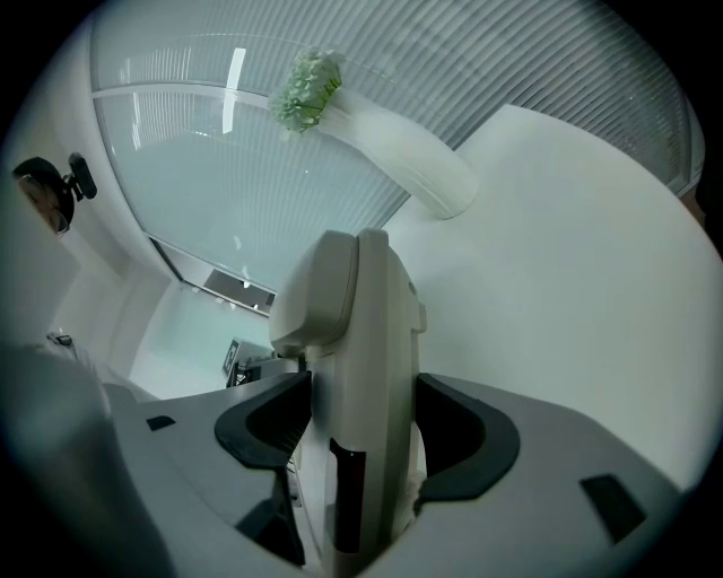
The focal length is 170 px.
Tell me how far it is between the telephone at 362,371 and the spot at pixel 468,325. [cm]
Estimated: 13.3 cm.
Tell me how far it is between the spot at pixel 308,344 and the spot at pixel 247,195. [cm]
Estimated: 68.5 cm.
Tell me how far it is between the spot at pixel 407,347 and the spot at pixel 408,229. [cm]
Estimated: 31.4 cm.
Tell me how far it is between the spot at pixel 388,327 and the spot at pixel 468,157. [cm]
Estimated: 35.3 cm.
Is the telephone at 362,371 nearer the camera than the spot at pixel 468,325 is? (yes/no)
Yes
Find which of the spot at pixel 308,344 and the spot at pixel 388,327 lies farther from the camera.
I'd go with the spot at pixel 308,344.
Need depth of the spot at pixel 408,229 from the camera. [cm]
Looks like 34.8 cm.
